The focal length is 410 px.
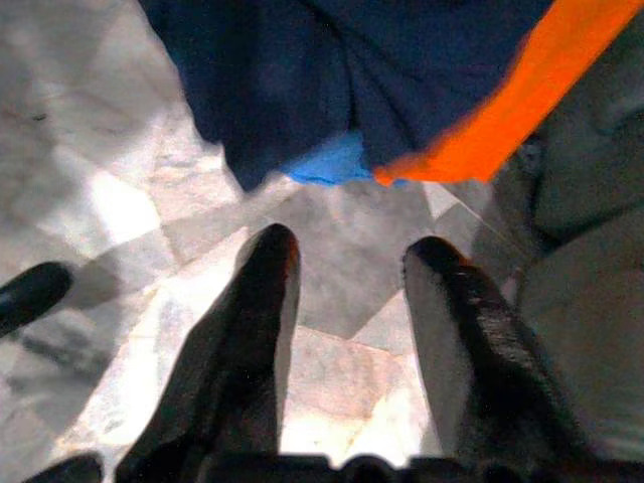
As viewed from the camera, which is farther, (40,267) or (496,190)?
(496,190)

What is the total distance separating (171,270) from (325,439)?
15.69 inches

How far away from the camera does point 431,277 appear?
78mm

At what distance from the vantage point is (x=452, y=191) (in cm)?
96.2

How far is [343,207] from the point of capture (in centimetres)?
86.0

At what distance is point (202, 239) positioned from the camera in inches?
29.13

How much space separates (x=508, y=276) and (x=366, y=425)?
47.2 cm

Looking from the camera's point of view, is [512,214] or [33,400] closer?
[33,400]

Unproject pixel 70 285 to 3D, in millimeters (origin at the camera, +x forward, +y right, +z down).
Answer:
(639, -398, 77)

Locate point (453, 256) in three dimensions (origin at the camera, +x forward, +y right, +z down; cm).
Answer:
(8.4, 2.7, 0.4)

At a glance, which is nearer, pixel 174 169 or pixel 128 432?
pixel 128 432

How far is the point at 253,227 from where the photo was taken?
2.560 feet

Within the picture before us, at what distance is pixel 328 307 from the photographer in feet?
2.549

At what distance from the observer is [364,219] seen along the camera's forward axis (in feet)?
2.843

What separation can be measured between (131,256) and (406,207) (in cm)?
56.8

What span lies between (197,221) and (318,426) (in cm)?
42.5

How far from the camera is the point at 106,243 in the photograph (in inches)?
26.90

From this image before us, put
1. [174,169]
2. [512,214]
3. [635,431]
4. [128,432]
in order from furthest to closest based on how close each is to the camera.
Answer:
1. [512,214]
2. [174,169]
3. [128,432]
4. [635,431]

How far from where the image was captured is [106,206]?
70.2 centimetres

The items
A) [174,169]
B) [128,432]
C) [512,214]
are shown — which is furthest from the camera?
[512,214]

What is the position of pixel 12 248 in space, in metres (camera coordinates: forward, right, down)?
(0.637, -0.490, 0.017)

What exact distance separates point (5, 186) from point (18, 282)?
7.04 inches

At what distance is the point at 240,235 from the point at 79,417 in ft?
1.249
